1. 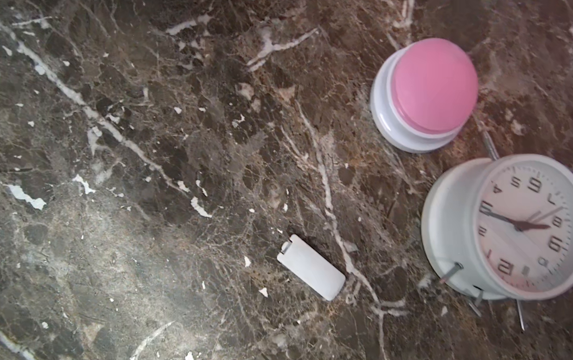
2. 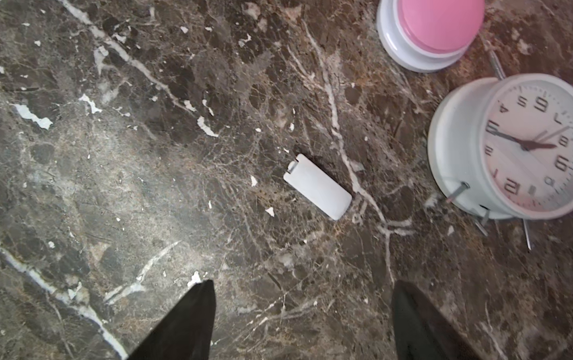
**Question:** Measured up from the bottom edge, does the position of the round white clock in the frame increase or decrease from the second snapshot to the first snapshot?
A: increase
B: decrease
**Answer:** B

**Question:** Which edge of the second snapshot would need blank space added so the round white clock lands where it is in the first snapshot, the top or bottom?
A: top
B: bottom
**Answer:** A

